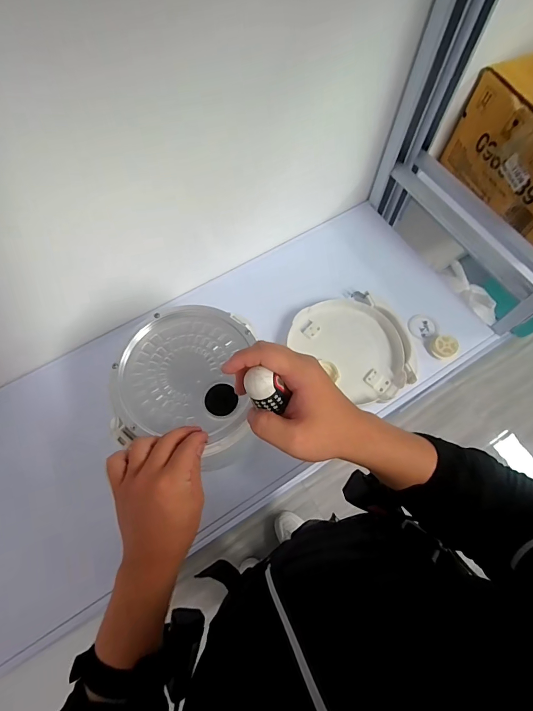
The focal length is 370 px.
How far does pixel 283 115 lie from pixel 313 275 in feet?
1.024

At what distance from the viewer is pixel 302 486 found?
56.54 inches

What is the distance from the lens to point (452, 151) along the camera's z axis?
829 millimetres

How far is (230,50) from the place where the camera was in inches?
23.75

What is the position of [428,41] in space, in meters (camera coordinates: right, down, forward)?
(0.245, -0.474, 0.554)

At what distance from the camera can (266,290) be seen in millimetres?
828

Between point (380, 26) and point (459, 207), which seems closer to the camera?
point (380, 26)

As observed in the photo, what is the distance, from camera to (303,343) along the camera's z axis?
0.678 meters

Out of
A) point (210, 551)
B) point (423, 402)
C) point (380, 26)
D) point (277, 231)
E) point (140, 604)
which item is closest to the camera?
point (140, 604)

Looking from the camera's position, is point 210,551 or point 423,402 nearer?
point 210,551

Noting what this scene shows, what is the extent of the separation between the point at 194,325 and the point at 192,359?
0.049 m

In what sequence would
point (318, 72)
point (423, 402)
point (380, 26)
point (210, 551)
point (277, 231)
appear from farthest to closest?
point (423, 402)
point (210, 551)
point (277, 231)
point (318, 72)
point (380, 26)

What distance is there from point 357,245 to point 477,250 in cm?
23.6

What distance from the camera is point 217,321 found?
490 mm

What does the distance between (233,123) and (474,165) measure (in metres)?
0.517

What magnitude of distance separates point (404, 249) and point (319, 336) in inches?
11.76

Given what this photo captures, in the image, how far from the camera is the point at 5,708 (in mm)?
587

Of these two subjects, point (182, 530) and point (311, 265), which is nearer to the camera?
point (182, 530)

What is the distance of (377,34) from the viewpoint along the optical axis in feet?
1.839

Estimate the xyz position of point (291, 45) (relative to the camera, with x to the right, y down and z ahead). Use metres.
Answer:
(0.041, -0.505, 0.598)

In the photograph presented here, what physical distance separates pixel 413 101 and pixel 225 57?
325mm

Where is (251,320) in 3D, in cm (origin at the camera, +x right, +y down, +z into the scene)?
(-3.2, -7.7, 80.9)

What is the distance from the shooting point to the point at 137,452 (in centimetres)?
37.4
